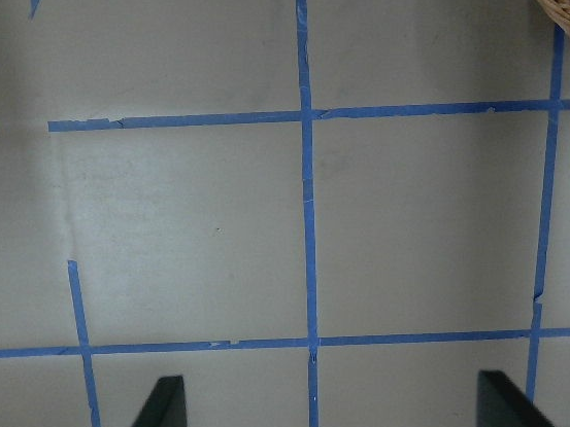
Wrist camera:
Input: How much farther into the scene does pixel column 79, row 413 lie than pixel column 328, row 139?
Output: Roughly 7.7 centimetres
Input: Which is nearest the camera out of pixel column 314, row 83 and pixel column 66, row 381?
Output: Pixel column 314, row 83
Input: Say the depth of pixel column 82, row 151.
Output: Roughly 47.1 centimetres
